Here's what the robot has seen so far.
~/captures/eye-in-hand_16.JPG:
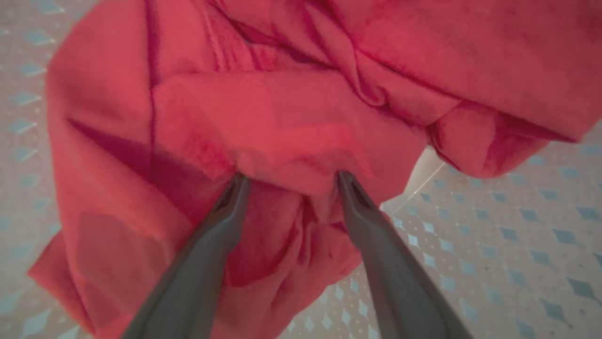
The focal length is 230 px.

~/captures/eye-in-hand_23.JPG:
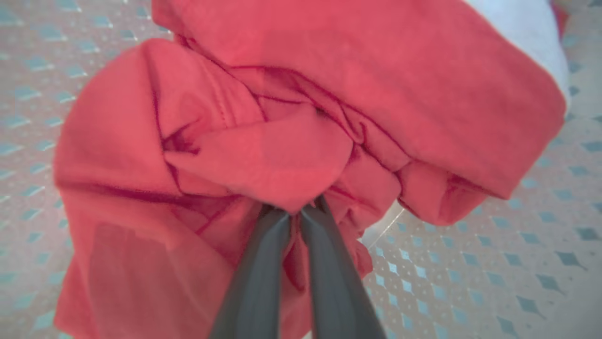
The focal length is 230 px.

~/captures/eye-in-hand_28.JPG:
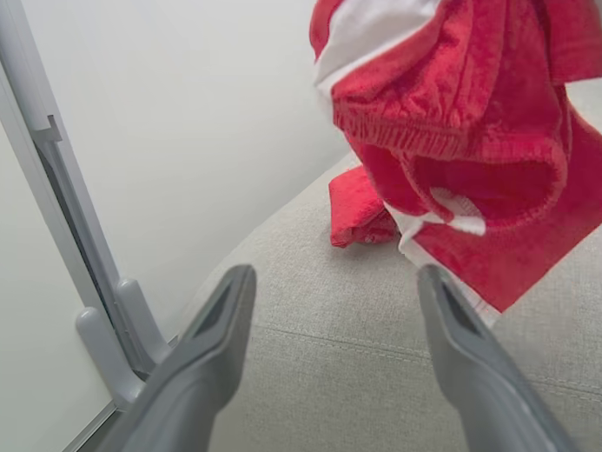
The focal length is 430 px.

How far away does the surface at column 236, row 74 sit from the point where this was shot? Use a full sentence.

The depth of the surface at column 236, row 74 is 924 millimeters.

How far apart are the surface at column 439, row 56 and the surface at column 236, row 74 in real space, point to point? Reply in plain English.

Straight-line distance, the surface at column 439, row 56 to the surface at column 236, row 74: 807 millimeters.

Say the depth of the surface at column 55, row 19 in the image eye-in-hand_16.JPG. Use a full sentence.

The distance from the camera to the surface at column 55, row 19 in the image eye-in-hand_16.JPG comes out to 152 millimeters.

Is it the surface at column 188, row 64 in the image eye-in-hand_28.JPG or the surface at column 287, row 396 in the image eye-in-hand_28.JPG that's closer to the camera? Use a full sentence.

Of the surface at column 188, row 64 in the image eye-in-hand_28.JPG and the surface at column 287, row 396 in the image eye-in-hand_28.JPG, nearest the camera position is the surface at column 287, row 396 in the image eye-in-hand_28.JPG.

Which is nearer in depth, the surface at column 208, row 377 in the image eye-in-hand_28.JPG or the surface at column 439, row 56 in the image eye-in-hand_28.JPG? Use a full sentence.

The surface at column 208, row 377 in the image eye-in-hand_28.JPG and the surface at column 439, row 56 in the image eye-in-hand_28.JPG differ in depth, and the closer of them is the surface at column 208, row 377 in the image eye-in-hand_28.JPG.

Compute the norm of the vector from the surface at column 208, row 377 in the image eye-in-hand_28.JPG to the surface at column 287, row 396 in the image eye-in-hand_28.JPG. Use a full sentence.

The 3D distance between the surface at column 208, row 377 in the image eye-in-hand_28.JPG and the surface at column 287, row 396 in the image eye-in-hand_28.JPG comes to 314 millimeters.

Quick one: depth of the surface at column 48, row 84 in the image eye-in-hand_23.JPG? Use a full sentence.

The distance from the camera to the surface at column 48, row 84 in the image eye-in-hand_23.JPG comes out to 106 millimeters.

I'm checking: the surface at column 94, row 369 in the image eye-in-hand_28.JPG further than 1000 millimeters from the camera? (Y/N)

N.

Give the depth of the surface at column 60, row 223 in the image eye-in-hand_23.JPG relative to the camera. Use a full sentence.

The estimated depth of the surface at column 60, row 223 in the image eye-in-hand_23.JPG from the camera is 126 millimeters.

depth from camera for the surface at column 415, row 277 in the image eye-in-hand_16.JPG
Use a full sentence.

From where the picture was taken, the surface at column 415, row 277 in the image eye-in-hand_16.JPG is about 58 millimeters away.

